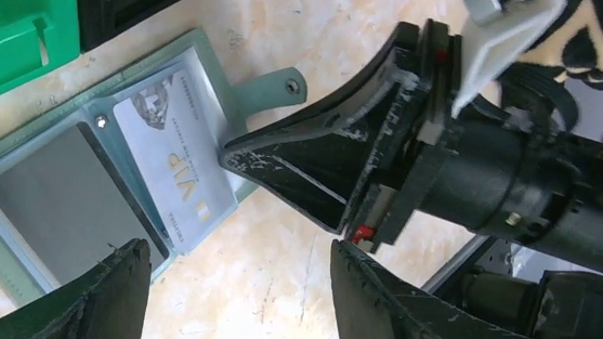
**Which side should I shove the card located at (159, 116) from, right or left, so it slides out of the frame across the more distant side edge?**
Left.

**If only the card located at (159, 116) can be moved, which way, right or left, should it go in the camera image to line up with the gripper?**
Right.

